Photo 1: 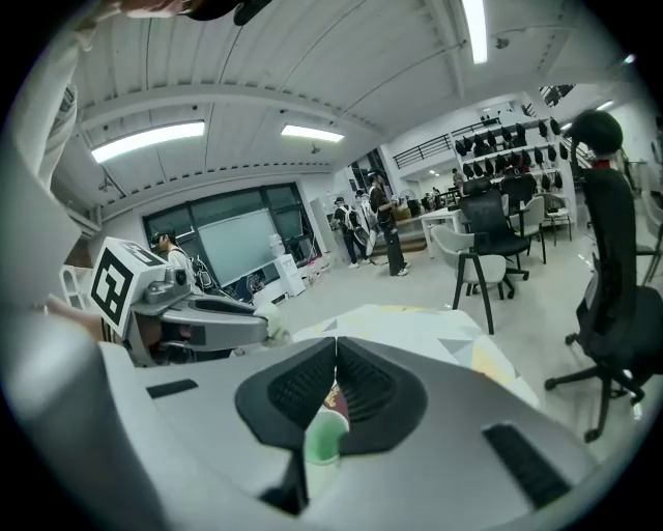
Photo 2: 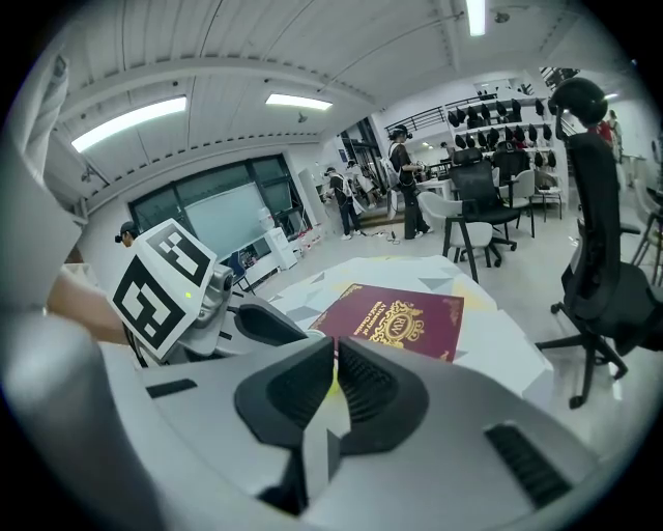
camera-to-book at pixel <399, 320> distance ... 0.21 metres.
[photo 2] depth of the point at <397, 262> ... 0.46 metres.
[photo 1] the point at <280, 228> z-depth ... 3.62 metres.
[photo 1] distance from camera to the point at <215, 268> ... 2.58 metres.
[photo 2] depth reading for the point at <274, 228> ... 2.99 metres.
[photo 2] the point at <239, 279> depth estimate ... 2.33 metres.
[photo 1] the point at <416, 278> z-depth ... 2.07 metres.
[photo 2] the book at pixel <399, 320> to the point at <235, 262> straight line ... 2.87 metres.
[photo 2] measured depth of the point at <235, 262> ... 2.41 metres.
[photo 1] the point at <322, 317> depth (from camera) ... 2.03 metres.
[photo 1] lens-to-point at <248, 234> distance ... 3.12 metres.
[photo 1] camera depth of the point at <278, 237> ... 3.02 metres.
